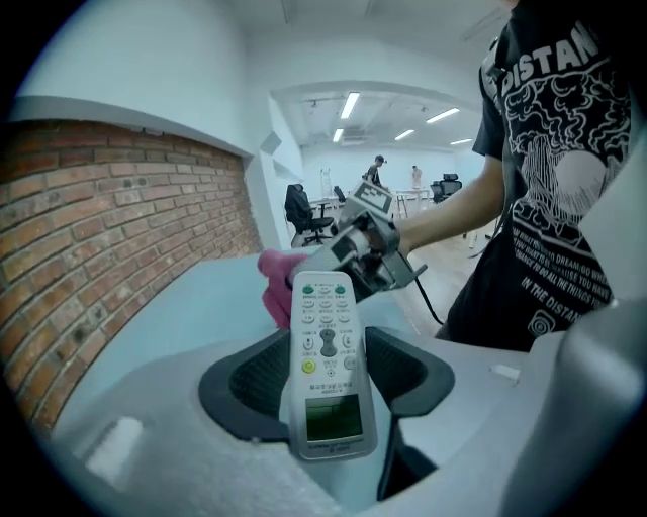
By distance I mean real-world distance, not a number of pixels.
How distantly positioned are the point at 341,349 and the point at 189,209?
944 mm

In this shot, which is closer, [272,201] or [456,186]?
[272,201]

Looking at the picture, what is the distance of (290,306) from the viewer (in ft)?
0.477

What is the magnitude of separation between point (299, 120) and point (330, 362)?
4341 millimetres

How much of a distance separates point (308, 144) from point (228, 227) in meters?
4.115

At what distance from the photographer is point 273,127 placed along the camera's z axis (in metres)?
1.134

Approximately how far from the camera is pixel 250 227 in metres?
1.321

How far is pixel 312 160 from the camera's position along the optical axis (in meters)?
4.029

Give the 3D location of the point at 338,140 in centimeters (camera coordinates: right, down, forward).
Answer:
(32.5, -323.3, 377.7)

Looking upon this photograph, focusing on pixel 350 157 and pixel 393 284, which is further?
pixel 350 157

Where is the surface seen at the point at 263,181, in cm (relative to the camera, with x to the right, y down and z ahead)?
(-60.7, -69.2, 131.7)

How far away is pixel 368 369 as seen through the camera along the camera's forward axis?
0.269ft

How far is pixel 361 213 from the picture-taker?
0.179 meters

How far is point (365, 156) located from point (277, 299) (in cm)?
490.4

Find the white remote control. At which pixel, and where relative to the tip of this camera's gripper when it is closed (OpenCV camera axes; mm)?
[324, 352], offset (-10, 6, -29)

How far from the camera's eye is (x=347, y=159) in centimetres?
400.1

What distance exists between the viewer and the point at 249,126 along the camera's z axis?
108.9 cm

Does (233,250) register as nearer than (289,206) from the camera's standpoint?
Yes
